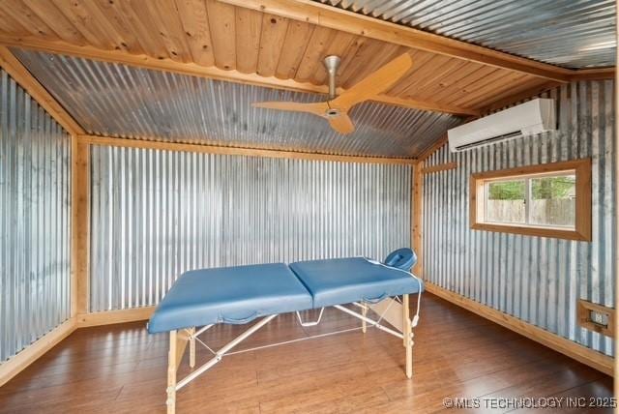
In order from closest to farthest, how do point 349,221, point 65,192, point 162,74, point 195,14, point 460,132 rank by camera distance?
point 195,14
point 162,74
point 65,192
point 460,132
point 349,221

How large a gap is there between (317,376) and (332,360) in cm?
29

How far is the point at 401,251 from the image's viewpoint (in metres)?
2.72

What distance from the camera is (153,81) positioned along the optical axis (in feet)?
7.61

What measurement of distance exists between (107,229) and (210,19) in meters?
3.00

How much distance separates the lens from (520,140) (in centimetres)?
294

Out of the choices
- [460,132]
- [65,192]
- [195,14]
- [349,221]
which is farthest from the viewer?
[349,221]

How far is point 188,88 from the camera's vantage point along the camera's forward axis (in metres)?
2.45

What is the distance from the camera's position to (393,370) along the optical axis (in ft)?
7.40

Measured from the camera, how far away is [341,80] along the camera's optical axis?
8.02ft

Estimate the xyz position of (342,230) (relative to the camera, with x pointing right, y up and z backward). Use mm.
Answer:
(598, -425, -4199)

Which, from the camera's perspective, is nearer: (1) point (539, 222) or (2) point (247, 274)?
(2) point (247, 274)

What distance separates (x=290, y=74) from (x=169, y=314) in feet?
7.53

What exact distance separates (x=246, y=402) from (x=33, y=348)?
7.47 ft

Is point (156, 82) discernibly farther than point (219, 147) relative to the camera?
No

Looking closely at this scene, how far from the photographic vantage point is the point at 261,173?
376cm

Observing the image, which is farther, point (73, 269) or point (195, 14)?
point (73, 269)

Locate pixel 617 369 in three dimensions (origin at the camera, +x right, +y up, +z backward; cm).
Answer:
(134, -71, -102)

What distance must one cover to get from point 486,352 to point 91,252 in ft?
16.2

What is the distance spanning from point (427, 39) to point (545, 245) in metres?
2.68

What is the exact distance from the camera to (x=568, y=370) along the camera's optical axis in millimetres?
2248

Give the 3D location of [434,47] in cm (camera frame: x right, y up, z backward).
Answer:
(99, 126, -185)

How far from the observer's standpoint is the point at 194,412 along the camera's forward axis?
5.92ft
